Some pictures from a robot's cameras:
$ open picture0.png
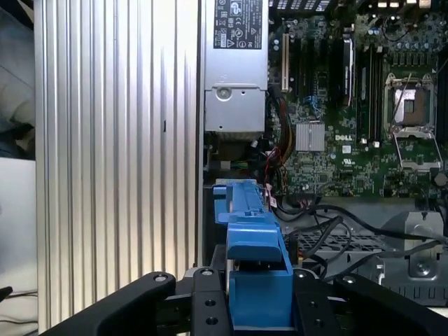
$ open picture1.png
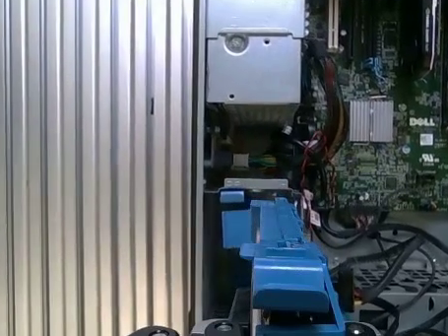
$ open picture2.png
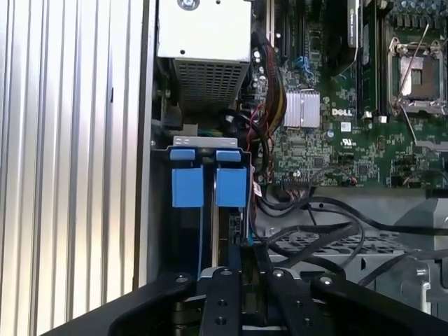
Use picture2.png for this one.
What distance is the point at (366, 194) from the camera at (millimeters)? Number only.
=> 355
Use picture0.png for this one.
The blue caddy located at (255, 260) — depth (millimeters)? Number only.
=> 105
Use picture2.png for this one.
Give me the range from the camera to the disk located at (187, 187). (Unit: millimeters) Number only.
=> 187
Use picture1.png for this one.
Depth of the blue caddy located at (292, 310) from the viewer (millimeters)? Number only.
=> 100
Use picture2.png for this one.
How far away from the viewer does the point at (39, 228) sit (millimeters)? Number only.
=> 319
